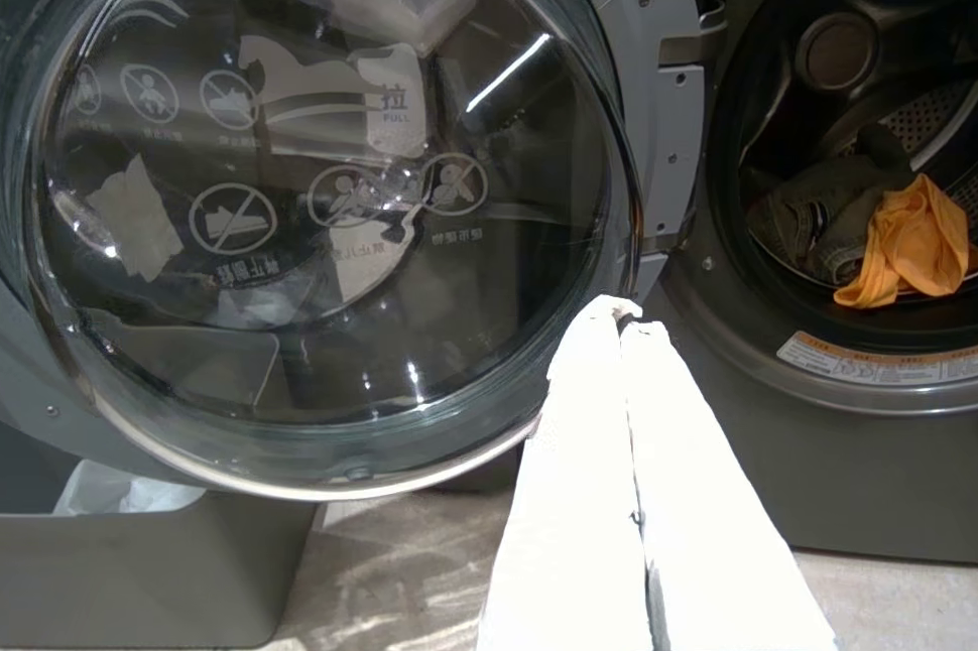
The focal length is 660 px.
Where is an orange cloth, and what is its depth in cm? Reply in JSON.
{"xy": [918, 258], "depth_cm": 73.8}
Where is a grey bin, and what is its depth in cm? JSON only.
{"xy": [156, 577], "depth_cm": 68.5}
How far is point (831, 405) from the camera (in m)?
0.726
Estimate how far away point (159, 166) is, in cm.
39.8
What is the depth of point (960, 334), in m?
0.696
